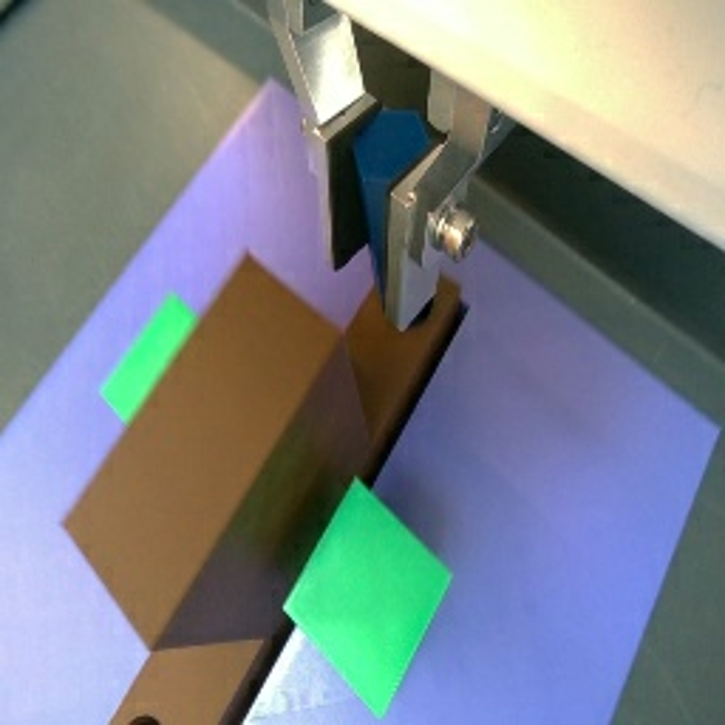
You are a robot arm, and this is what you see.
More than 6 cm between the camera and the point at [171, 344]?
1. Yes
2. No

1. Yes

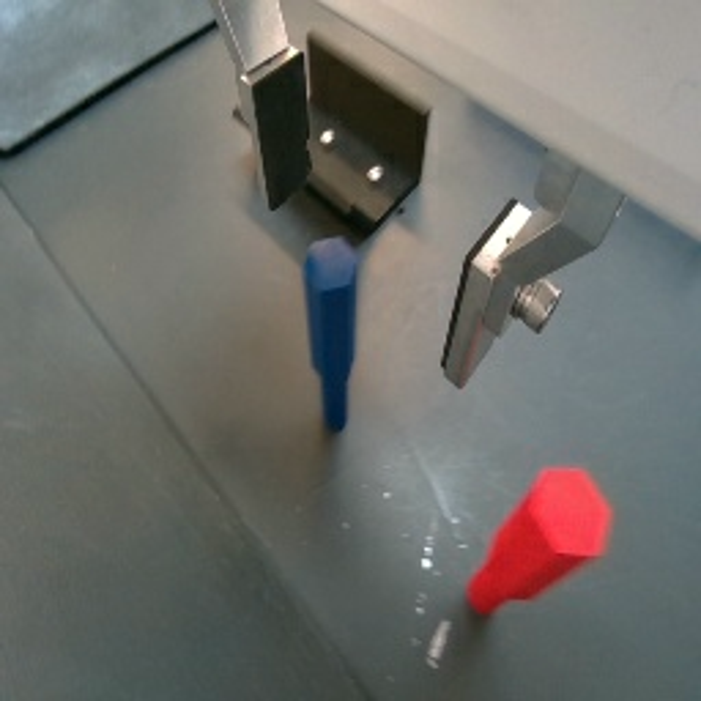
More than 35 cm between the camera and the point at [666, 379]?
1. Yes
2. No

2. No

